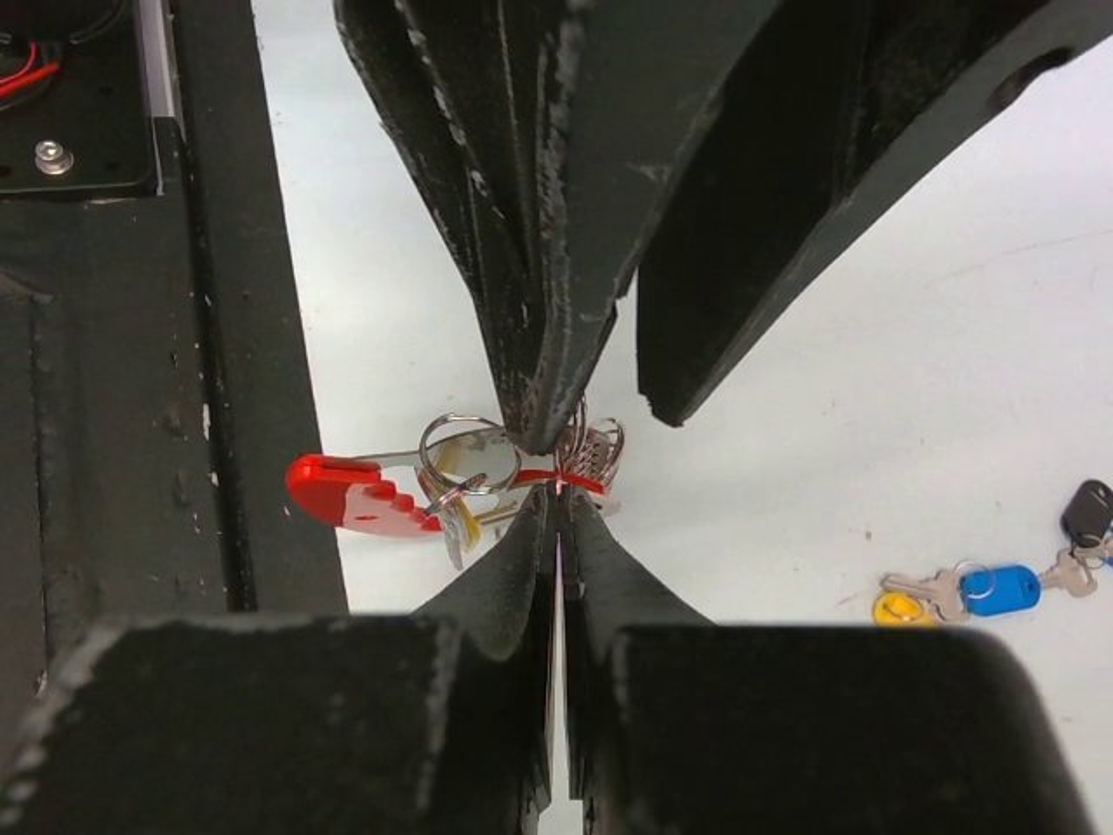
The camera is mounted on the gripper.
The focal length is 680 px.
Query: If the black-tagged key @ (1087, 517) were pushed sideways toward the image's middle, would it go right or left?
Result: left
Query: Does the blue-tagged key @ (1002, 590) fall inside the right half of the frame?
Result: yes
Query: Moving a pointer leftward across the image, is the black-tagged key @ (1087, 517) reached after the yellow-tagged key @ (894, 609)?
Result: no
